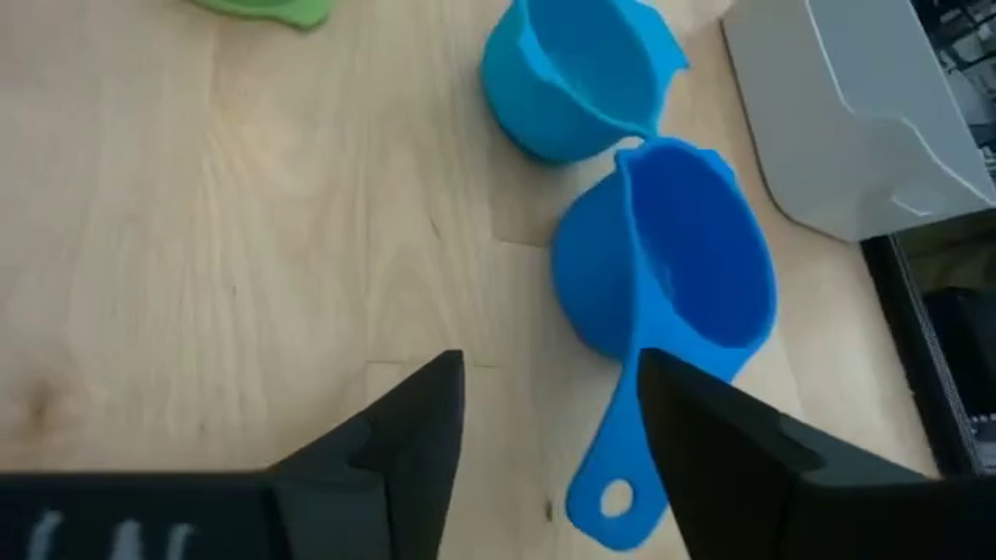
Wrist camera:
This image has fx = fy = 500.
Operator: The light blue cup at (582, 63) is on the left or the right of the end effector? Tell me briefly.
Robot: Right for the light blue cup at (582, 63).
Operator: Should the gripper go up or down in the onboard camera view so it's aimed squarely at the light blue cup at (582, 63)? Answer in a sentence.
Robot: Camera frame says up.
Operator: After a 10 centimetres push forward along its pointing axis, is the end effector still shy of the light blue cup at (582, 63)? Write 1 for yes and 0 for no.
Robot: 1
